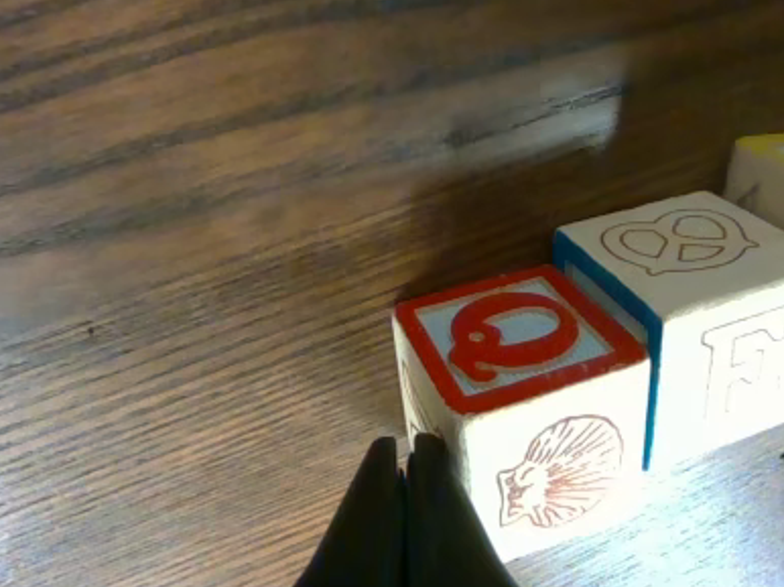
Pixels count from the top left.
The vertical direction in the picture that takes the plain pretzel-printed block located at column 525, row 368 to the pretzel block located at column 705, row 279 is up.
If the pretzel block located at column 705, row 279 were picked up and set down at the plain pretzel-printed block located at column 525, row 368, it would have traveled across the image to the left.
